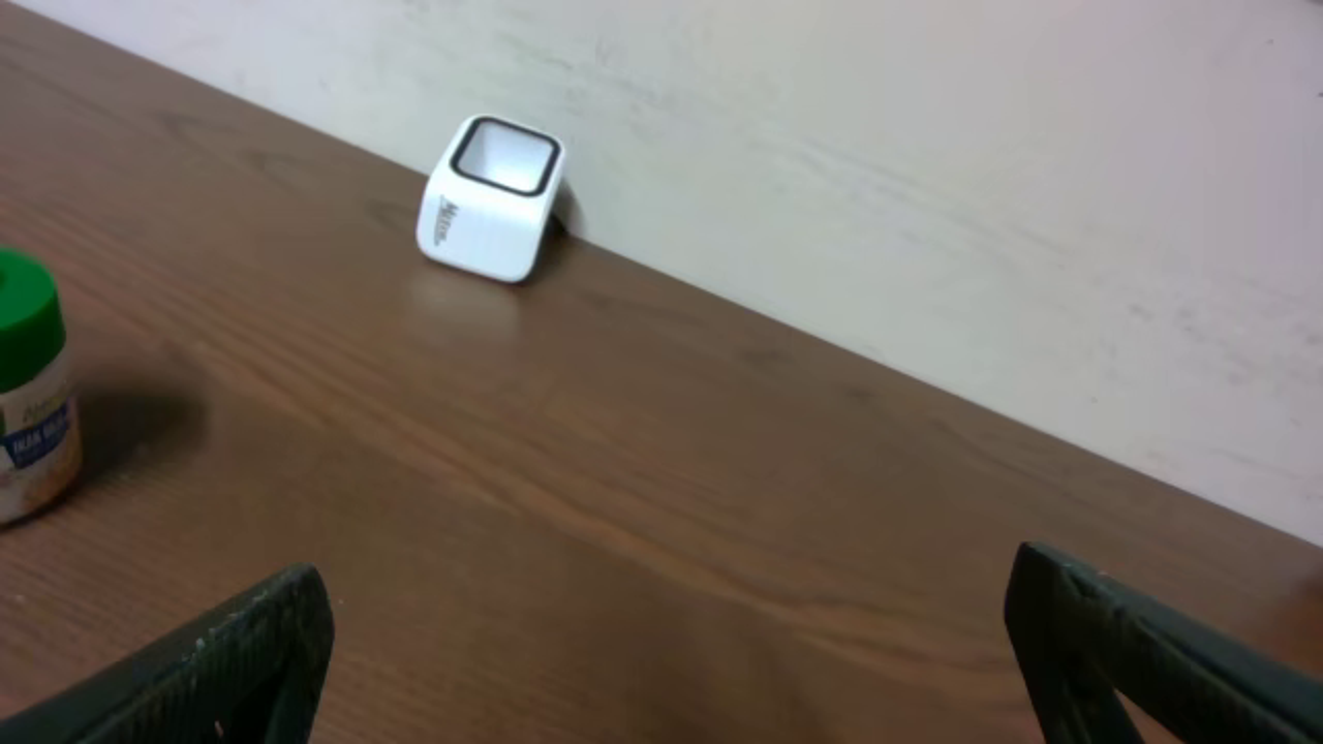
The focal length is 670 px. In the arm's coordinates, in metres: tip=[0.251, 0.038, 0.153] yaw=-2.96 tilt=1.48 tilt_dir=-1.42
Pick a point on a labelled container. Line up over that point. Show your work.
Labelled container: pixel (38, 414)
Going straight down, the gripper lands: below the picture
Gap right in the picture ≈ -0.190 m
Gap up in the picture ≈ 0.127 m
Picture right, in the arm's axes = (cos(yaw), sin(yaw)) = (cos(-2.96), sin(-2.96)) = (-0.984, -0.181)
Picture up, in the arm's axes = (-sin(yaw), cos(yaw)) = (0.181, -0.984)
Move = gap right * picture right + gap up * picture up = -0.190 * (-0.984, -0.181) + 0.127 * (0.181, -0.984) = (0.210, -0.091) m
Target = tip + move = (0.251, 0.038) + (0.210, -0.091) = (0.461, -0.053) m
Distance to move = sqrt(0.210^2 + (-0.091)^2) = 0.229 m
Lined up to begin with (within 0.02 m)? 0.229 >= 0.02, so no
